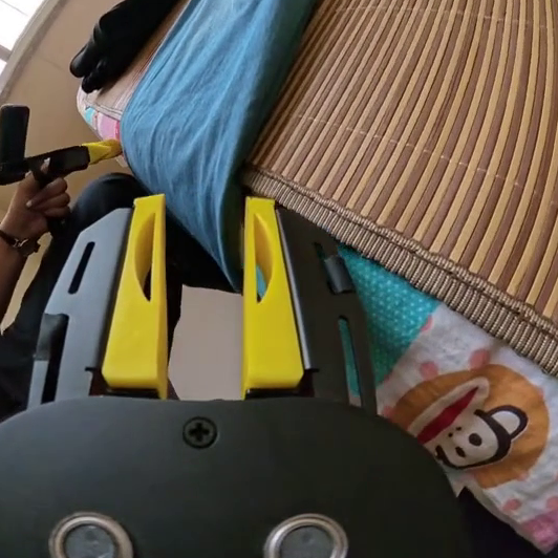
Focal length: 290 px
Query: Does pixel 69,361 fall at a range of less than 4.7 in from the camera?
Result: yes
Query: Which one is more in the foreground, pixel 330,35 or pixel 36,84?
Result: pixel 330,35
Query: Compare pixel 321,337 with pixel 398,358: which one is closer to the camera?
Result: pixel 321,337
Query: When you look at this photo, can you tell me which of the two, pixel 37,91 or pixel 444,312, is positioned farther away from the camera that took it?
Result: pixel 37,91
